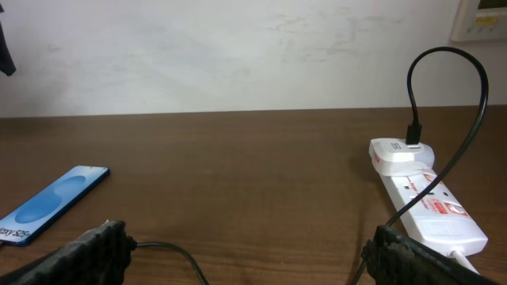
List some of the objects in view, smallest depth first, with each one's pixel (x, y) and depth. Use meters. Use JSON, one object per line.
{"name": "white power strip", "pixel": [439, 222], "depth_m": 0.269}
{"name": "blue smartphone", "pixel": [19, 228], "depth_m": 0.330}

